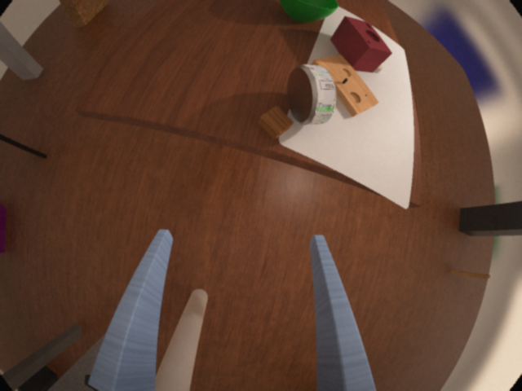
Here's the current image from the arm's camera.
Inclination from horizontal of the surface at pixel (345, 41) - 90 deg
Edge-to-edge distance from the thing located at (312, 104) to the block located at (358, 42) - 14 centimetres
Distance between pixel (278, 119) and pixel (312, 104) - 6 centimetres
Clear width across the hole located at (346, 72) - 2 centimetres
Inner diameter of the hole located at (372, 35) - 4 centimetres
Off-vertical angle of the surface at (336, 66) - 90 deg
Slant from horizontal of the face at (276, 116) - 0 deg
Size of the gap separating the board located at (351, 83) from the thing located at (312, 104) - 6 centimetres
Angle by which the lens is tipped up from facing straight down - 12 deg
